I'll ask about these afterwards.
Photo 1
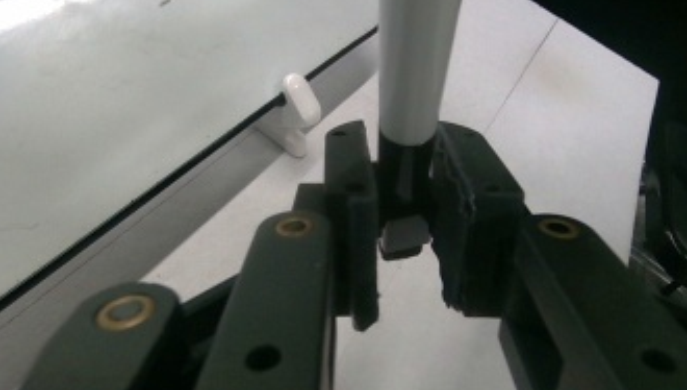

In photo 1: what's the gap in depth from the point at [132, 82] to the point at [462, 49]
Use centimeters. 17.5 cm
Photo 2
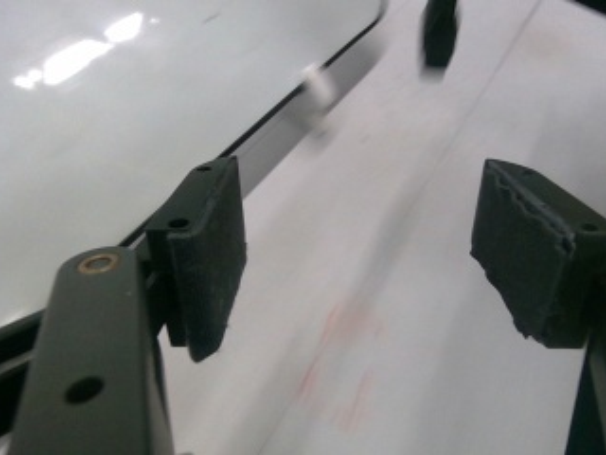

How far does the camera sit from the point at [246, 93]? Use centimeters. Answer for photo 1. 18.0 cm
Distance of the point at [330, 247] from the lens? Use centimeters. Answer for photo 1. 7.5 cm
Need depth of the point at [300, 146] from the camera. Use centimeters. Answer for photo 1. 21.5 cm
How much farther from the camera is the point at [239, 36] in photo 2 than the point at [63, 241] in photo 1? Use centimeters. 6.4 cm
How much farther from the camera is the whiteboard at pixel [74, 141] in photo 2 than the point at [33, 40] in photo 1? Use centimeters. 2.1 cm
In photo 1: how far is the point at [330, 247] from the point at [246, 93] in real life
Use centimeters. 12.1 cm
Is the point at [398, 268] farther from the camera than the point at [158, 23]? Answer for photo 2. Yes
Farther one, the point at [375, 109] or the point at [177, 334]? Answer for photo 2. The point at [375, 109]
